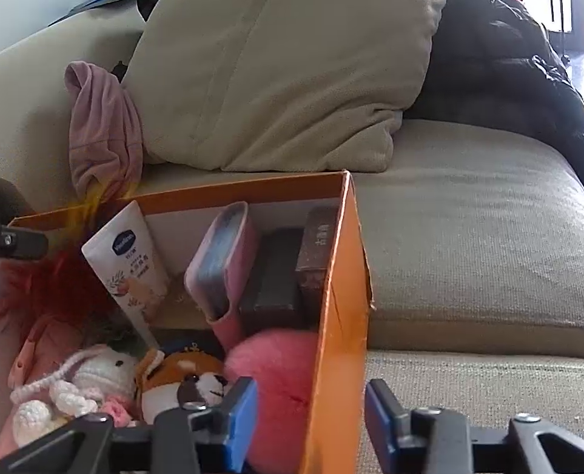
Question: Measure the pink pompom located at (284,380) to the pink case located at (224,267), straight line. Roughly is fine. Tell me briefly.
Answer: They're about 7 cm apart.

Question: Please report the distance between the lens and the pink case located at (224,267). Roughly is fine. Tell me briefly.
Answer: Its depth is about 25 cm.

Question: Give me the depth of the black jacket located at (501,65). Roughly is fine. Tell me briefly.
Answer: Its depth is about 53 cm.

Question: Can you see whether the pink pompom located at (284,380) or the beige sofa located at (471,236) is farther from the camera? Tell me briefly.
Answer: Probably the beige sofa.

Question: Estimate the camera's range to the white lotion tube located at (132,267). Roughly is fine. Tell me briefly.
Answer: Approximately 31 cm.

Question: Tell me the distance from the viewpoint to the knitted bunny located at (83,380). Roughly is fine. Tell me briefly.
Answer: Roughly 24 cm.

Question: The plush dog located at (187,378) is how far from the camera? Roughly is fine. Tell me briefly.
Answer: 24 cm or so.

